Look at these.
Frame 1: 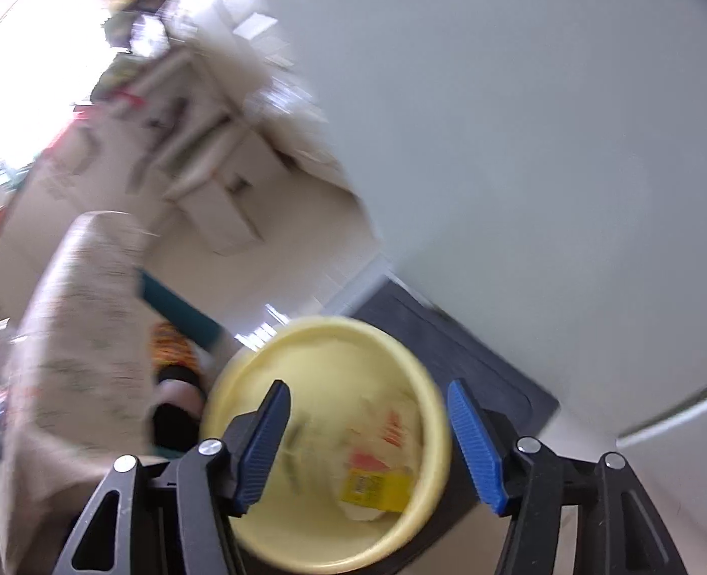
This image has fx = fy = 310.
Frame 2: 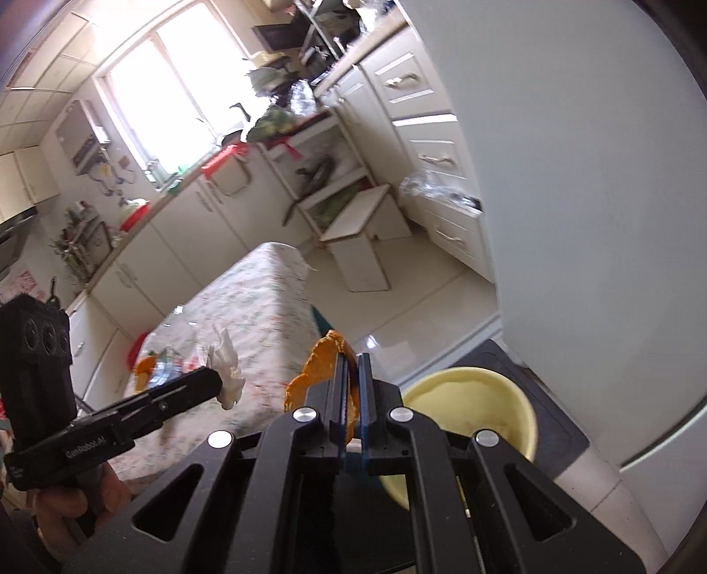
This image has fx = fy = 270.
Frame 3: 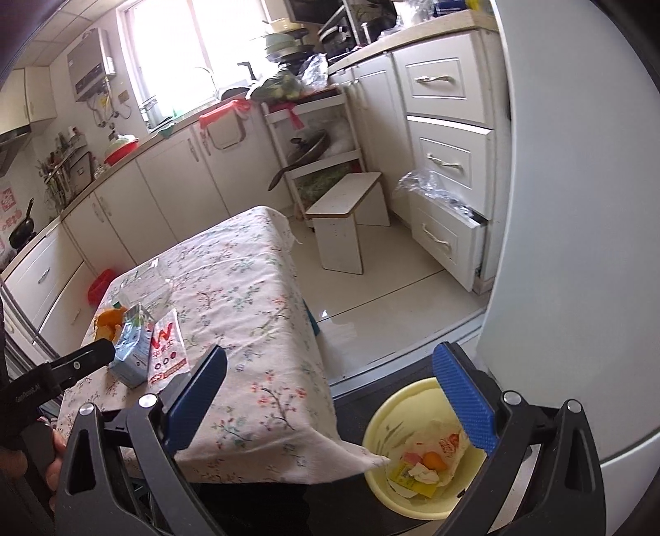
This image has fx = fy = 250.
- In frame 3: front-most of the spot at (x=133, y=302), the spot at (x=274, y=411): The spot at (x=274, y=411)
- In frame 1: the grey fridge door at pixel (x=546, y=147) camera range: 98 millimeters
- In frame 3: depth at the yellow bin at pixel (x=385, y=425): 347 millimeters
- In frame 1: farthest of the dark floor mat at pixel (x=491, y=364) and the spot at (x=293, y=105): The spot at (x=293, y=105)
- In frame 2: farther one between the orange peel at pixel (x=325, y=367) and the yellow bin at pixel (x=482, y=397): The yellow bin
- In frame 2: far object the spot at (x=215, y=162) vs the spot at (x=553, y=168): The spot at (x=215, y=162)
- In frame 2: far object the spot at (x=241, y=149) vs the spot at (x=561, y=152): The spot at (x=241, y=149)
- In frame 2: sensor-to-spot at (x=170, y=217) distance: 1190 millimeters
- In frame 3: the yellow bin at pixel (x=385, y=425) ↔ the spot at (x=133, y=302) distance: 507 millimeters
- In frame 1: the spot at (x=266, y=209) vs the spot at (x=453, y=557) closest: The spot at (x=453, y=557)
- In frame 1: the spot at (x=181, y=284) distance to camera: 916 millimeters
